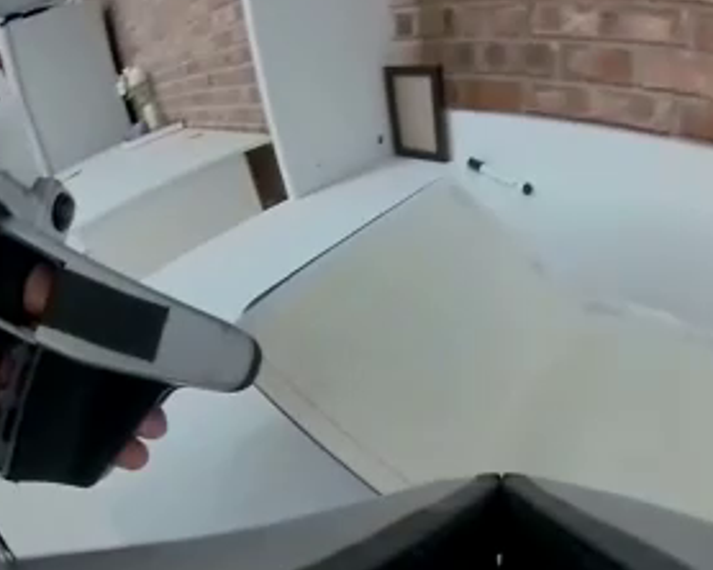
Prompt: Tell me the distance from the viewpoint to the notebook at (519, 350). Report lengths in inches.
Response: roughly 9.8 inches

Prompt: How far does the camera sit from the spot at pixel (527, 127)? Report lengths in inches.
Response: roughly 18.9 inches

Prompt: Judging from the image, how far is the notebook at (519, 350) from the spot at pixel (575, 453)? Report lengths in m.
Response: roughly 0.086 metres

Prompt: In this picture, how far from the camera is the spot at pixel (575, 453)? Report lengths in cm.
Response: roughly 17.9 centimetres

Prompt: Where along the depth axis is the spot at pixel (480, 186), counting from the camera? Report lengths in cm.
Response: roughly 50.3 centimetres

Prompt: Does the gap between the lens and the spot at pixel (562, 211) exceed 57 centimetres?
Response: nope

